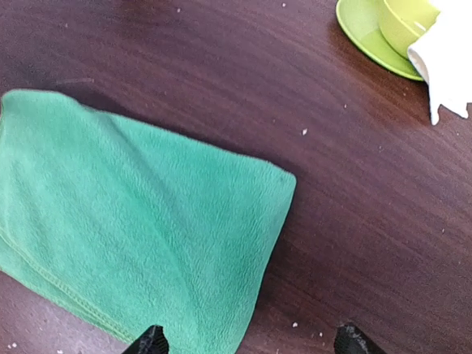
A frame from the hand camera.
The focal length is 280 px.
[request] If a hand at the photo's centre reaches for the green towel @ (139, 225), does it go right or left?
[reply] left
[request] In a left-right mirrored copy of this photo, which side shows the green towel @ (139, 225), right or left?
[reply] right
